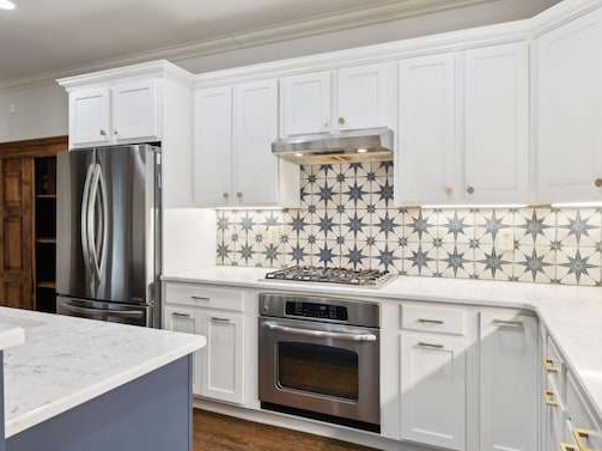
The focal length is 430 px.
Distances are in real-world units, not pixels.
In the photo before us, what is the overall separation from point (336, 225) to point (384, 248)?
387 millimetres

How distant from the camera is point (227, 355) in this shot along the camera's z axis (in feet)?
9.21

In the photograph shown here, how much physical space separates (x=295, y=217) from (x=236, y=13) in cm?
153

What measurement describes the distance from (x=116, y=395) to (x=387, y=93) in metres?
2.18

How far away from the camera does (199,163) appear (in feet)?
10.6

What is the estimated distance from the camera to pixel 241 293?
275cm

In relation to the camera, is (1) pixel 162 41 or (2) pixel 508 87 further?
(1) pixel 162 41

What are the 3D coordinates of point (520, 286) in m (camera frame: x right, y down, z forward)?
(1.28, 0.36, 2.45)

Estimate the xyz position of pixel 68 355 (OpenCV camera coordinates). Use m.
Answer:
(-0.63, 0.35, 1.20)

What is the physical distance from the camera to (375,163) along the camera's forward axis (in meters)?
2.94

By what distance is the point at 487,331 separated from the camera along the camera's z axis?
6.92ft

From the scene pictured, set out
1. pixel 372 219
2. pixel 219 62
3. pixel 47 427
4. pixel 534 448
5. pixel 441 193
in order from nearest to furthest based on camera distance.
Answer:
1. pixel 47 427
2. pixel 534 448
3. pixel 441 193
4. pixel 372 219
5. pixel 219 62

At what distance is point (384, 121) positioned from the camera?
261cm

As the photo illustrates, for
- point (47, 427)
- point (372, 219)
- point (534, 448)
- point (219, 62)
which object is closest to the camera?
point (47, 427)

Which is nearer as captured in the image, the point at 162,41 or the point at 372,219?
the point at 372,219

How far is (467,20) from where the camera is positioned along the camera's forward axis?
2753 mm

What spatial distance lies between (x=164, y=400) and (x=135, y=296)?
1.87m

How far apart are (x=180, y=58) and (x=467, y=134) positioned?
260 cm

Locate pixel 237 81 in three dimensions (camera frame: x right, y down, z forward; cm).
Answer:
(-45, -103, 307)

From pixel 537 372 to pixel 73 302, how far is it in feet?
10.0

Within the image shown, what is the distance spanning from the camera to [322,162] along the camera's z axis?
3001 millimetres

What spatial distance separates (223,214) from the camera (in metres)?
3.52

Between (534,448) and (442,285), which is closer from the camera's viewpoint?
(534,448)
